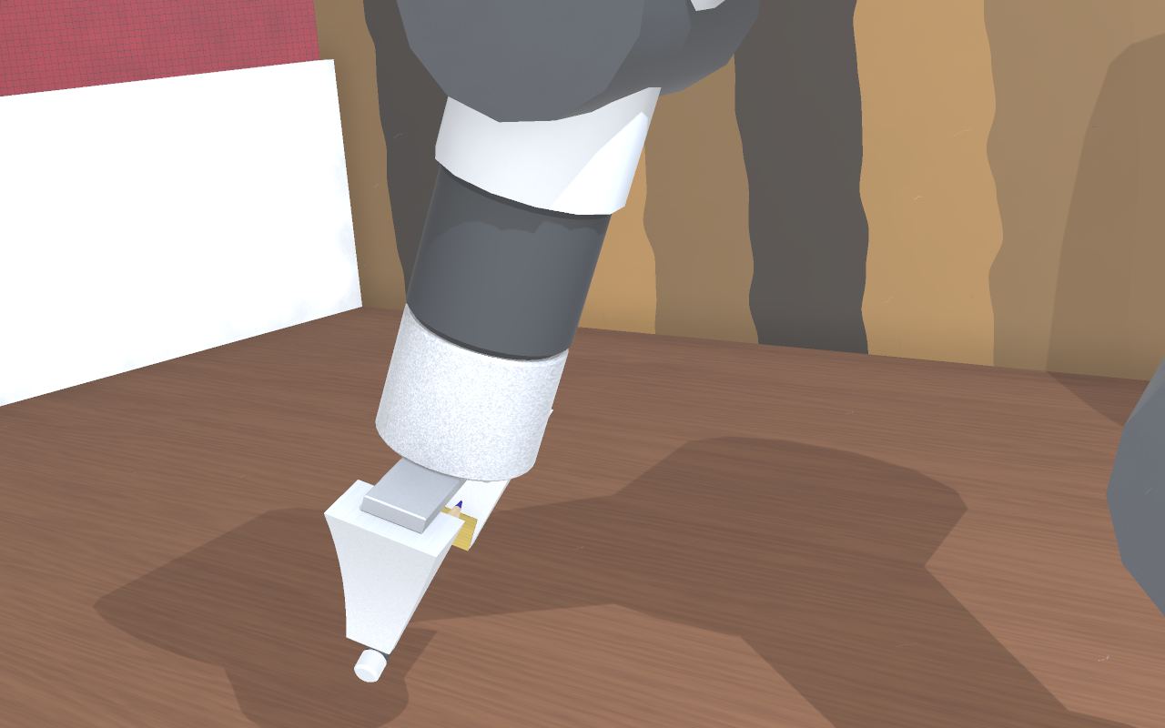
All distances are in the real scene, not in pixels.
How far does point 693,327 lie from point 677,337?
1.8cm

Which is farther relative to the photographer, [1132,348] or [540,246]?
[1132,348]

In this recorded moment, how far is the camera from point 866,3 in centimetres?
119.0

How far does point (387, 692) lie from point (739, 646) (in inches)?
6.46

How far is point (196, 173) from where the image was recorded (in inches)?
57.57

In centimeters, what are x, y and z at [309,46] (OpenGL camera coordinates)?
(-40.4, 47.0, -232.4)

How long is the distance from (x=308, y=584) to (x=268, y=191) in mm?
748

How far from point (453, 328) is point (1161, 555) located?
23.1cm

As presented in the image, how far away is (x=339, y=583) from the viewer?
2.803 feet

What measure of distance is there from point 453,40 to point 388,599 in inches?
7.38

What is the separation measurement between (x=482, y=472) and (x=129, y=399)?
0.851 m

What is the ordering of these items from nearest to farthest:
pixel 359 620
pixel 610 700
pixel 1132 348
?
pixel 359 620, pixel 610 700, pixel 1132 348

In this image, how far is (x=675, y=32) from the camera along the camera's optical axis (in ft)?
1.546

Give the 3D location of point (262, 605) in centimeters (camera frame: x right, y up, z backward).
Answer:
(-17.0, -12.8, -83.2)

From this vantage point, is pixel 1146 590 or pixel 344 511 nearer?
pixel 1146 590

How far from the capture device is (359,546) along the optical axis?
513 mm

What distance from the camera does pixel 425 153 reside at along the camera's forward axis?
152.6cm

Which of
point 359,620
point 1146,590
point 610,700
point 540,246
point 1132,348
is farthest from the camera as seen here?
point 1132,348

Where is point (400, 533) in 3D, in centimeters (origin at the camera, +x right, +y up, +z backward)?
(-5.9, -5.5, -50.6)

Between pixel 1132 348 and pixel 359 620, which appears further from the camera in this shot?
pixel 1132 348

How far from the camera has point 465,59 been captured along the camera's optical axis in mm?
476

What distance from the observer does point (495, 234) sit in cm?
50.4

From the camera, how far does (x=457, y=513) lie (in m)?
0.611
